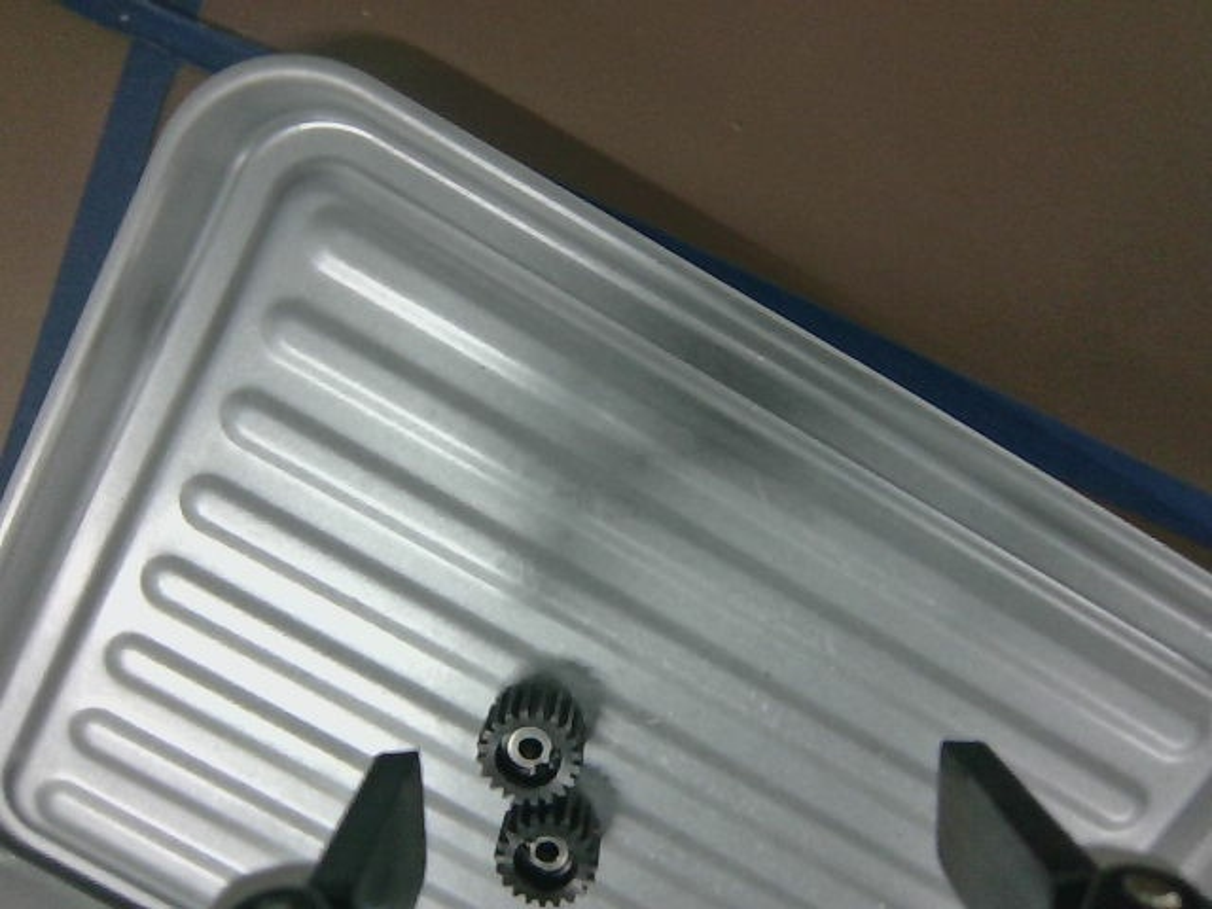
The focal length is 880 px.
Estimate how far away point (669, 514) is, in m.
0.177
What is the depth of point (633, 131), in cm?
16.5
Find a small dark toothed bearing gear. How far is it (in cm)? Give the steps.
Position in the image: (533, 737)
Endpoints: (514, 798), (553, 682)
Size in the image = sqrt((553 - 514)**2 + (798 - 682)**2) = 122 px
Physical size ~ 2.4 cm
Distance from the camera = focal length * physical size / size in the image = 880 * 2.4 / 122 = 17.3 cm
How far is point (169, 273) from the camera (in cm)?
17.1
